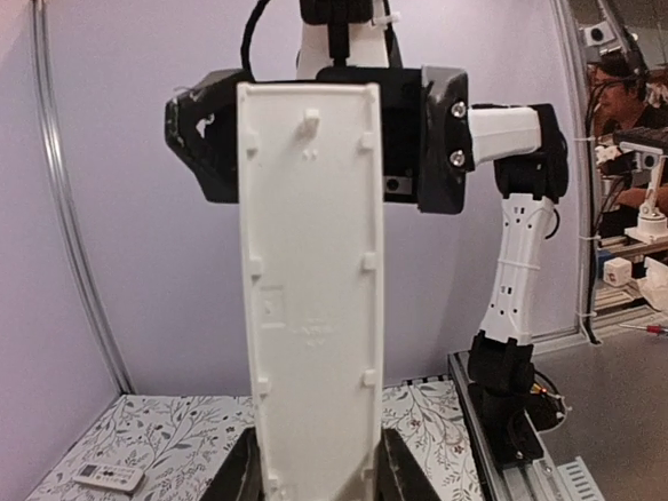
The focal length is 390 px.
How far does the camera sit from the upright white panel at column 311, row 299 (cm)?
7.5 cm.

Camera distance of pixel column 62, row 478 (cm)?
48.0 cm.

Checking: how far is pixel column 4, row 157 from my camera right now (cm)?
53.9 cm.

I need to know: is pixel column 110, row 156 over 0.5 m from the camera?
Yes.

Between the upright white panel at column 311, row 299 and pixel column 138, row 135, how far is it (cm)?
73.0 cm.

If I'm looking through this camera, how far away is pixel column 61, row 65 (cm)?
63.1 cm.

